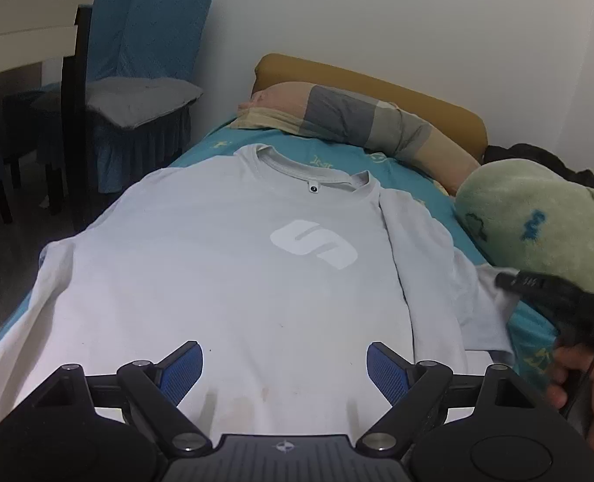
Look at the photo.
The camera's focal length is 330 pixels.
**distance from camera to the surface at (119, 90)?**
79.9 centimetres.

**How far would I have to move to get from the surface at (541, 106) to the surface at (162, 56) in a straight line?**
154.6 centimetres.

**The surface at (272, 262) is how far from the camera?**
32.2 centimetres.

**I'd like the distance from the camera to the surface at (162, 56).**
105.5 centimetres.

